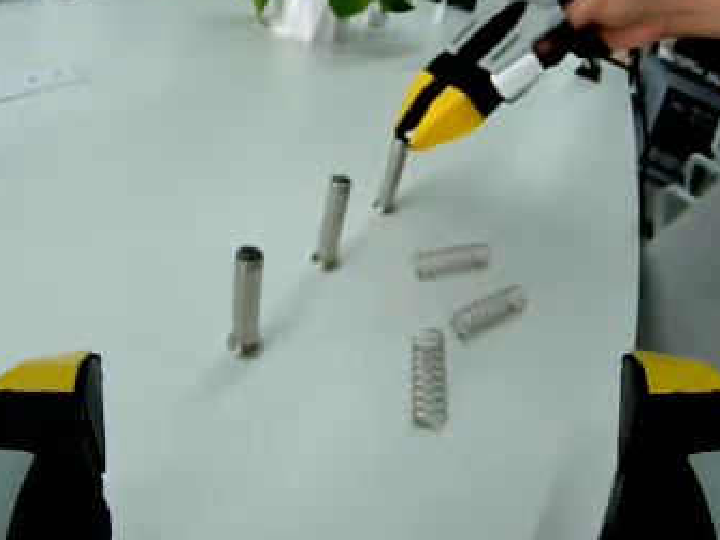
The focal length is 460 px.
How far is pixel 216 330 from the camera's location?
0.218 meters

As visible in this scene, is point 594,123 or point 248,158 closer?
point 248,158

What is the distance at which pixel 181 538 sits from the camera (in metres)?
0.138

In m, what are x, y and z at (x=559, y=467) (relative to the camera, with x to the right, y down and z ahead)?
(0.094, 0.101, 0.191)

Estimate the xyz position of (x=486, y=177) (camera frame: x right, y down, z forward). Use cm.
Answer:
(12.1, -8.4, 41.3)

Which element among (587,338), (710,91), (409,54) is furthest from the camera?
(710,91)

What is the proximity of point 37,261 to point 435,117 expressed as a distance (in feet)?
0.849

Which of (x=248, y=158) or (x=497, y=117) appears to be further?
(x=497, y=117)

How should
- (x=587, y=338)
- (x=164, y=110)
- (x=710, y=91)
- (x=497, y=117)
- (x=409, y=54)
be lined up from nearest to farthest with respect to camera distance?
(x=587, y=338) → (x=164, y=110) → (x=497, y=117) → (x=409, y=54) → (x=710, y=91)

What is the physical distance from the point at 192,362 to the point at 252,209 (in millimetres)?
131

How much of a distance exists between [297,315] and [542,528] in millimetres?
163

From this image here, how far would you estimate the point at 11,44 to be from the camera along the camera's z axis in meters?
0.453

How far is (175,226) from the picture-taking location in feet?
0.883

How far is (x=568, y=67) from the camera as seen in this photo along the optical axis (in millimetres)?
1058

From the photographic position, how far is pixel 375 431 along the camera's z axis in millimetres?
196

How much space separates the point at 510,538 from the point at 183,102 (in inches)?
17.53

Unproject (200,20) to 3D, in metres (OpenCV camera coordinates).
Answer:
(-0.293, -0.439, 0.695)

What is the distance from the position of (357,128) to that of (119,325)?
12.56 inches

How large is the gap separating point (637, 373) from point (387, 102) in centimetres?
48.3

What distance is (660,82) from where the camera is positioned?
2181 mm

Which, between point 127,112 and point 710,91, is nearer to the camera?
point 127,112

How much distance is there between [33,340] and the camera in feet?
0.585

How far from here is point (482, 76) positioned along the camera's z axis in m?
0.256
